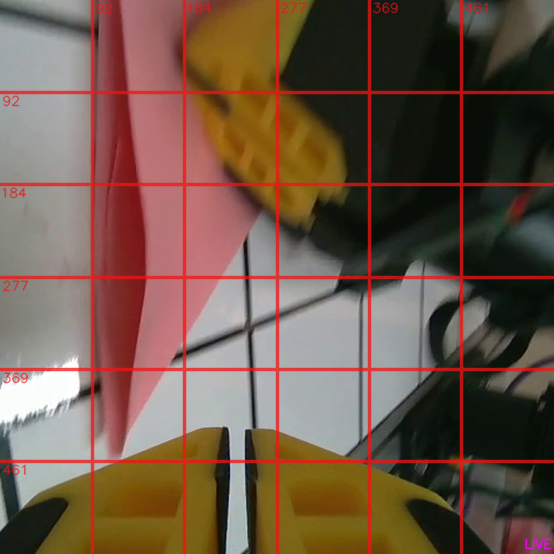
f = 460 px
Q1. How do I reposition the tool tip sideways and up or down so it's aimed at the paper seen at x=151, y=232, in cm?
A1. Just 2.7 cm left and 2.2 cm up.

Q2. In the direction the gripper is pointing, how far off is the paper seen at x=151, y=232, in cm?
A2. Roughly 6.8 cm ahead of the tips.

